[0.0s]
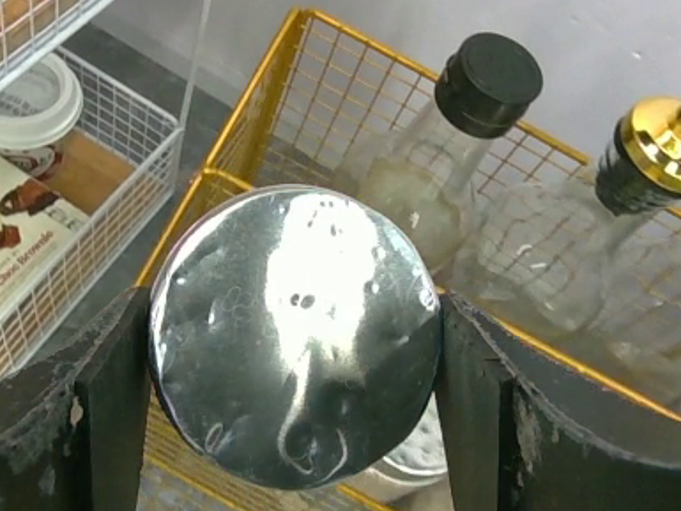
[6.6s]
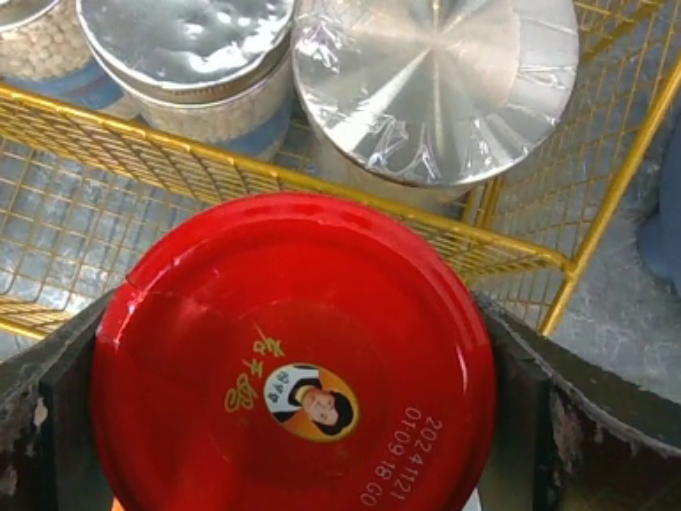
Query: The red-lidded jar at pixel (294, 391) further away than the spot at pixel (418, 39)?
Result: Nope
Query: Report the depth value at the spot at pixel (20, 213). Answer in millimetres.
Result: 339 mm
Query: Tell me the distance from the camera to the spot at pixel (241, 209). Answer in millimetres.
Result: 112 mm
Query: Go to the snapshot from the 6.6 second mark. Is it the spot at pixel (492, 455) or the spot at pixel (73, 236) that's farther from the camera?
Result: The spot at pixel (73, 236)
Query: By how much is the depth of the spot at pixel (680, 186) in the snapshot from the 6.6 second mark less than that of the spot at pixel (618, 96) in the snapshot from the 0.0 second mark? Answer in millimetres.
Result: 129 mm
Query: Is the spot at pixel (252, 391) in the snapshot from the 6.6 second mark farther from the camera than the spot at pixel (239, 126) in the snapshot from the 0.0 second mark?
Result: Nope
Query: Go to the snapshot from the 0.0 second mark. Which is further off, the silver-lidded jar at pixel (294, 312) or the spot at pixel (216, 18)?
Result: The spot at pixel (216, 18)
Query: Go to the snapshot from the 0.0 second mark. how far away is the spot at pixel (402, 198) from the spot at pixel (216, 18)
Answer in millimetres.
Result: 320 mm
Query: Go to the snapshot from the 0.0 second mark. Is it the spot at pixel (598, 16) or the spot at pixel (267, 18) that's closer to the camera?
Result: The spot at pixel (598, 16)
